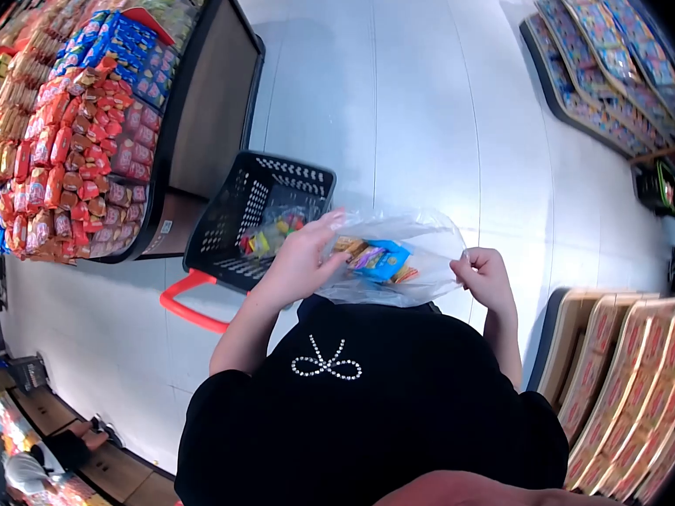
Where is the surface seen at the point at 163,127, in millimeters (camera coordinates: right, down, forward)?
(-557, -419, 674)

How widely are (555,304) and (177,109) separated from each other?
7.267ft

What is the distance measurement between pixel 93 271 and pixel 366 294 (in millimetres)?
2169

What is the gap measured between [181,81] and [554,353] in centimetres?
236.3

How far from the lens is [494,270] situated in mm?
294

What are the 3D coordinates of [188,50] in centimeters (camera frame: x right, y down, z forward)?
(-54.0, -77.9, 68.2)

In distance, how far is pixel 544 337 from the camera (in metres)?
1.328

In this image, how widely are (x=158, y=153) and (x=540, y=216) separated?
1978mm

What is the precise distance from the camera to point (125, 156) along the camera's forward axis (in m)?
0.551

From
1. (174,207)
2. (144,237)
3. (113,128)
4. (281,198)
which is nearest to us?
(113,128)

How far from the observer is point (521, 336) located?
137.4 cm

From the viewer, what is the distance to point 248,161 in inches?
36.71

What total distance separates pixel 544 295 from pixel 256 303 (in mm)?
1854

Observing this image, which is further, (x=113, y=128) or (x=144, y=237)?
(x=144, y=237)

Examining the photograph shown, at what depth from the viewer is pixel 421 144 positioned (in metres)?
1.351

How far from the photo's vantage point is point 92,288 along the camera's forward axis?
1410mm

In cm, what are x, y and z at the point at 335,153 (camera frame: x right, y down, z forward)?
(-0.4, -53.1, 137.3)

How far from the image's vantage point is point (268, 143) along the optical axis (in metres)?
1.364

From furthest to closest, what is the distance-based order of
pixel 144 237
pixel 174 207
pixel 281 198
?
pixel 281 198 > pixel 174 207 > pixel 144 237

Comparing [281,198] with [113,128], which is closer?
[113,128]

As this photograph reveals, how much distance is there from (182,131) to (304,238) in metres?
0.858

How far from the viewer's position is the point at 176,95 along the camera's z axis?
0.681 m

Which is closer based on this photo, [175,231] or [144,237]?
[144,237]
